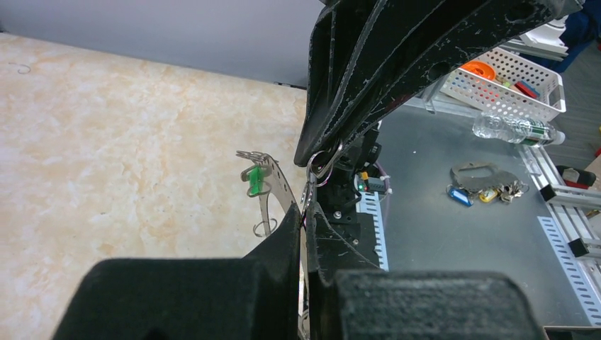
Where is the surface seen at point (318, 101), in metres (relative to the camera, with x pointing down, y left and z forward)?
(-0.037, -0.007, 0.167)

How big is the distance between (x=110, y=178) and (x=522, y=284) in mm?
696

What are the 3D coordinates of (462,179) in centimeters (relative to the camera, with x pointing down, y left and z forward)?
(1.9, -32.1, 62.4)

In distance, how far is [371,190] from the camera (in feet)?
1.861

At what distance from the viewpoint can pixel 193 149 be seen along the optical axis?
0.546m

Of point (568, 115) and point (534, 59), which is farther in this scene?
point (568, 115)

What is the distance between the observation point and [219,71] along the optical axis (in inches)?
29.42

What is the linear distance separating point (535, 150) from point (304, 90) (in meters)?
0.586

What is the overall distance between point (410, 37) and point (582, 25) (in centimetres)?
136.3

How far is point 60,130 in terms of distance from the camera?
51.3 centimetres

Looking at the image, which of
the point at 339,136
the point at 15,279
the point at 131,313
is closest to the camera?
the point at 131,313

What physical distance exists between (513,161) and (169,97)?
2.528ft

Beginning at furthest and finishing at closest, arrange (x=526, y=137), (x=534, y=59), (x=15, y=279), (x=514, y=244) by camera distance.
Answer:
(x=534, y=59)
(x=526, y=137)
(x=514, y=244)
(x=15, y=279)

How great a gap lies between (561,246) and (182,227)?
687mm

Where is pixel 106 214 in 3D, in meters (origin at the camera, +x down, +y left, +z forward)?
(0.064, 0.290, 0.442)

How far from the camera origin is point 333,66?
0.495 ft

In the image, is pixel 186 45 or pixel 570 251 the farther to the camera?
pixel 186 45

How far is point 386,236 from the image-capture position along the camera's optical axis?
51.3 centimetres

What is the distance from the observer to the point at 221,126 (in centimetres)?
59.2

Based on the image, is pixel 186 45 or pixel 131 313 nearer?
pixel 131 313

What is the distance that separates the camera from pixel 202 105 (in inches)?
24.32

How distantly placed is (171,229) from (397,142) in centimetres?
47.5

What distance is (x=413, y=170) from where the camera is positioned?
2.038ft
